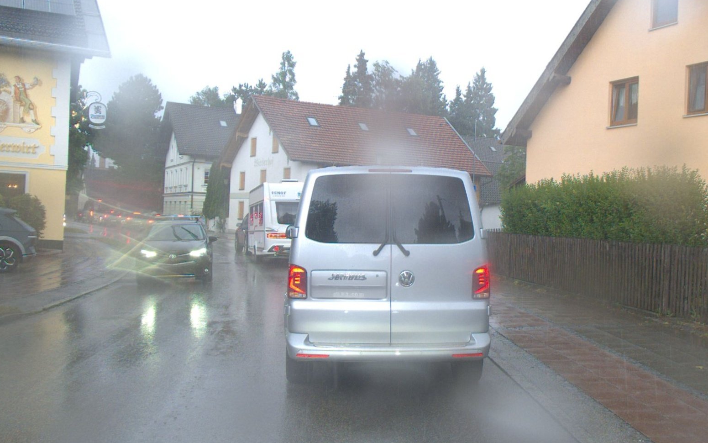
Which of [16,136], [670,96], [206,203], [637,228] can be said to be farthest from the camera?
[206,203]

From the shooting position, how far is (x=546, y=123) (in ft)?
73.2

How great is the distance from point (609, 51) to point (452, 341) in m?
16.0

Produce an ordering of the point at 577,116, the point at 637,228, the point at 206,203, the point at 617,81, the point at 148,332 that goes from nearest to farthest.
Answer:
the point at 148,332
the point at 637,228
the point at 617,81
the point at 577,116
the point at 206,203

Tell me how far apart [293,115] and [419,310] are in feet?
149

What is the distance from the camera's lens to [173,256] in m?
17.9

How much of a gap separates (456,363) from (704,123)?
532 inches

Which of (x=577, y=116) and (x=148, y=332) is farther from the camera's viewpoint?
(x=577, y=116)

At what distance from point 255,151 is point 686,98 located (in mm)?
39008

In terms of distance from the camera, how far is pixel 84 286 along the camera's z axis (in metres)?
17.3

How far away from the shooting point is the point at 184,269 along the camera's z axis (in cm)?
1808

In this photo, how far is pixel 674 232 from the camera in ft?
35.2

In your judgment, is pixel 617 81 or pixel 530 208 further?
pixel 617 81

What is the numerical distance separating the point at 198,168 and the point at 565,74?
53441mm

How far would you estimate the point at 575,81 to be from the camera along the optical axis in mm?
21079

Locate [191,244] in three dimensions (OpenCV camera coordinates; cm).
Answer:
(-393, 53, 1802)

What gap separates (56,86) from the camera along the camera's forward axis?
26.4 metres

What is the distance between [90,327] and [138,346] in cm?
217

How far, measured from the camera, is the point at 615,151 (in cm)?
1965

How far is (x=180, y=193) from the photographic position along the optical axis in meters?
74.4

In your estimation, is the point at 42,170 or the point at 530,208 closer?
the point at 530,208

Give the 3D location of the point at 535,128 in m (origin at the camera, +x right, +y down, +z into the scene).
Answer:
(5.67, -2.76, 22.80)

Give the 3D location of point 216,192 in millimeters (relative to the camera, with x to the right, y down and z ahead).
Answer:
(-11384, -2241, 61457)
